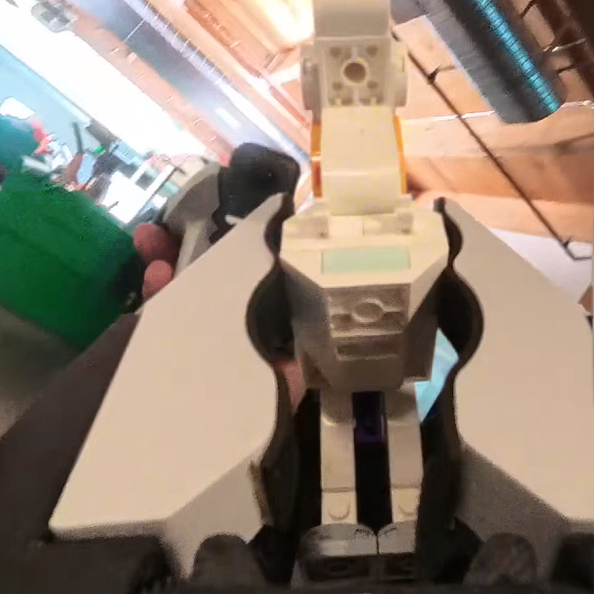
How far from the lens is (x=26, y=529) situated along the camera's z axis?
0.226 ft

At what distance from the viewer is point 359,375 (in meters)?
0.123

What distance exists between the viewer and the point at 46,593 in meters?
0.063

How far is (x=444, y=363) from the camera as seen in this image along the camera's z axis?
3550 mm

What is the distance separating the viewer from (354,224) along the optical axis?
0.369ft

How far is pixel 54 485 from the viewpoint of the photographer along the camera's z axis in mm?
73

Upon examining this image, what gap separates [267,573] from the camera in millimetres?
151

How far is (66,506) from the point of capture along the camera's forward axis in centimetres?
7.1

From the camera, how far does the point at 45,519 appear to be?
7.0 cm
